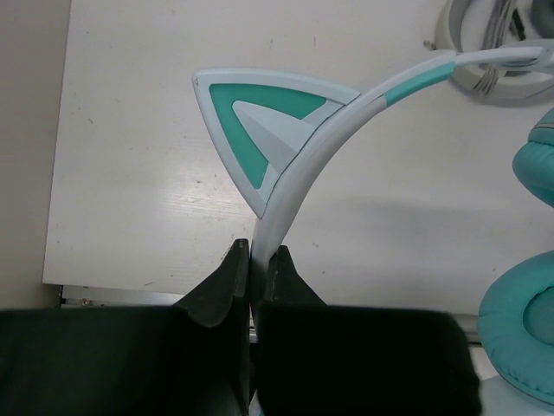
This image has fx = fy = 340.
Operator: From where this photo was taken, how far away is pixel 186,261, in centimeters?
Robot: Its depth is about 48.4 cm.
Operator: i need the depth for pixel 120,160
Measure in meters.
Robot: Roughly 0.490 m from the viewpoint.
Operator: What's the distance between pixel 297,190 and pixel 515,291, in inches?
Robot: Around 5.3 in.
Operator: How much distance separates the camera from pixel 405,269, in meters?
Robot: It's roughly 0.482 m from the lens.
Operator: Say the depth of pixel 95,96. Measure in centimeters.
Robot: That's 49.5 cm.
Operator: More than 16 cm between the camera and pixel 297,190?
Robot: No
